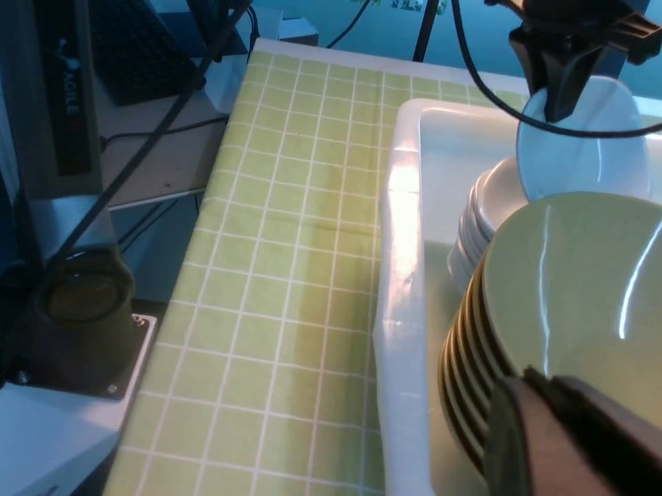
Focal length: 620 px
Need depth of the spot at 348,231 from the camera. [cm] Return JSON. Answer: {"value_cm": 64.9}
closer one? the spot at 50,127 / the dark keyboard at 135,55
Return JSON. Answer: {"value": "spot at 50,127"}
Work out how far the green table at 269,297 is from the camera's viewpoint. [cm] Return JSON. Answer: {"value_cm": 57.2}
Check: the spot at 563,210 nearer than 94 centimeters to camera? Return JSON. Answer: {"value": true}
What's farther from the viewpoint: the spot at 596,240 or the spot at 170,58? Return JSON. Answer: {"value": "spot at 170,58"}
